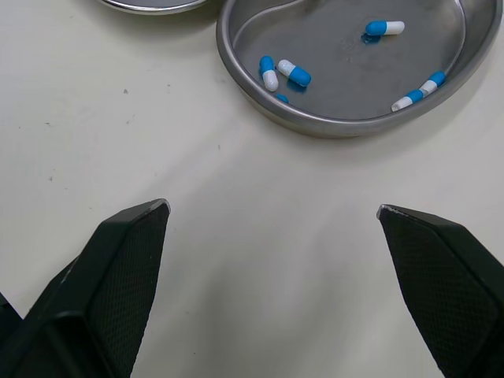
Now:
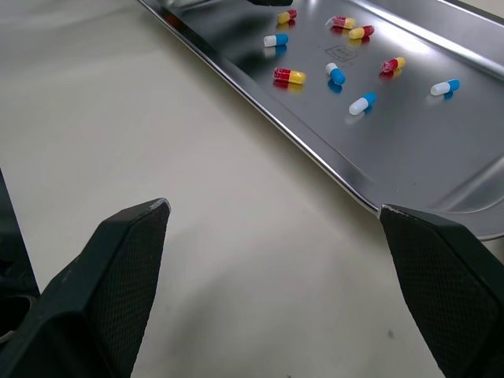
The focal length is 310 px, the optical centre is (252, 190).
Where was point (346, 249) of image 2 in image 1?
[99, 37]
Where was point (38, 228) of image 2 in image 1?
out of view
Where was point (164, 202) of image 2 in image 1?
on the gripper
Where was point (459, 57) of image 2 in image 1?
out of view
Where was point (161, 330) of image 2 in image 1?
out of view
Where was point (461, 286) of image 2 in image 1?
on the gripper
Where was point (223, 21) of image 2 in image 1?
out of view
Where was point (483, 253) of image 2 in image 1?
on the gripper
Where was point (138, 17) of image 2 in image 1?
out of view
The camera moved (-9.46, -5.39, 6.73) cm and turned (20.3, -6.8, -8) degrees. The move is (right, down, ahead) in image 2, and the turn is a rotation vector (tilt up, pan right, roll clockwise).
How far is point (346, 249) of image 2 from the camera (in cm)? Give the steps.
In image 1: (99, 37)
Lens distortion: small
With the camera's turn undone = (99, 37) rotated by (-20.3, 6.8, 8) degrees = (168, 147)
Parallax in x = 168 - 346 = -178 px
Pixels from centre = 168 - 252 = -84 px
Depth = (focal length * move right - pixels from centre * move ahead) / parallax = (310 * (-9.46) - (-84) * 6.73) / (-178) = (-2932.6 - (-565.32)) / (-178) = -2367.28 / (-178) = 13.3 cm
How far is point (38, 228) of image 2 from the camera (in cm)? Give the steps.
In image 1: out of view, so can't triangulate
Depth by eye ~ 13.5 cm
